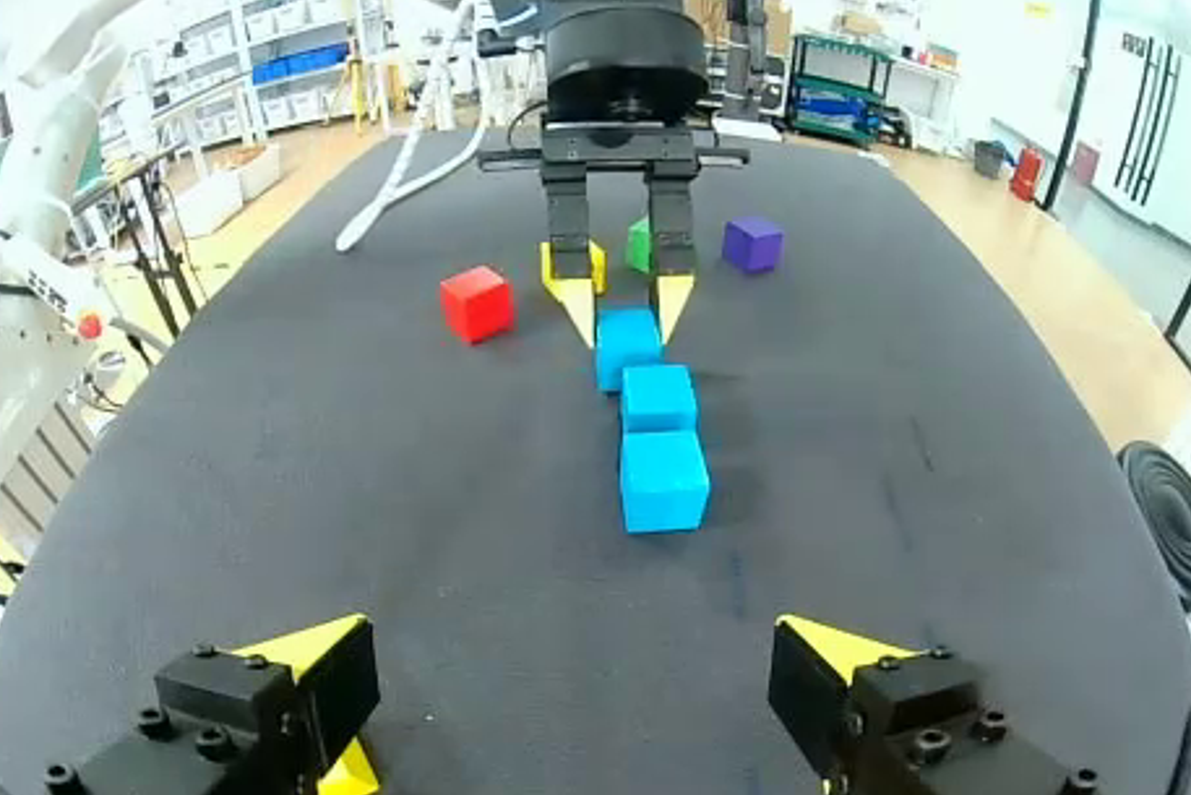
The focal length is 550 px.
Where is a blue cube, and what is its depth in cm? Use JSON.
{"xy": [665, 478], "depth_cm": 20.7}
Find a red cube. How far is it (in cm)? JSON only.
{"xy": [475, 295], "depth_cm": 29.4}
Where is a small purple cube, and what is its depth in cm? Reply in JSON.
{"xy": [751, 243], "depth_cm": 35.6}
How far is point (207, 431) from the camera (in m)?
0.26
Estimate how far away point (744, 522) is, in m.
0.23
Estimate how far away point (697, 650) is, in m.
0.19
